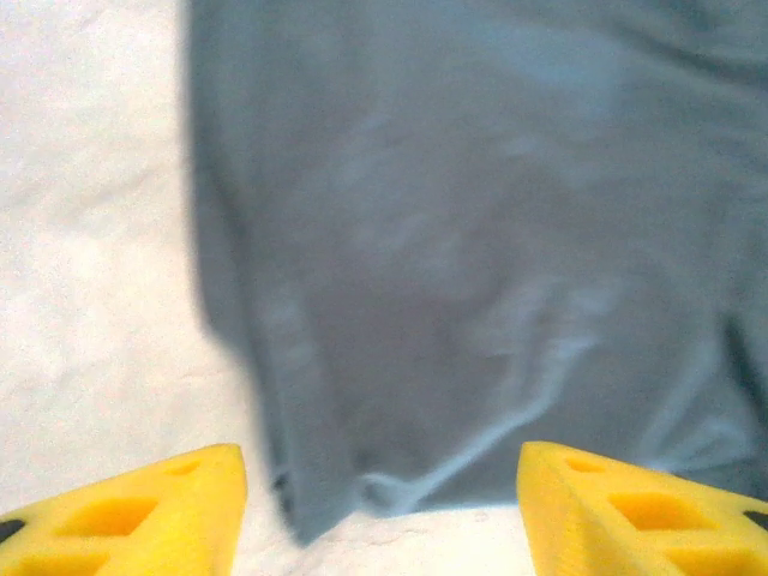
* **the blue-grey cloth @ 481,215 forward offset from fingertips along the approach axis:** 239 mm
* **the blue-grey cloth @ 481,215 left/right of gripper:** Right
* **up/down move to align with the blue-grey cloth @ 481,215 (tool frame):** 22 mm down
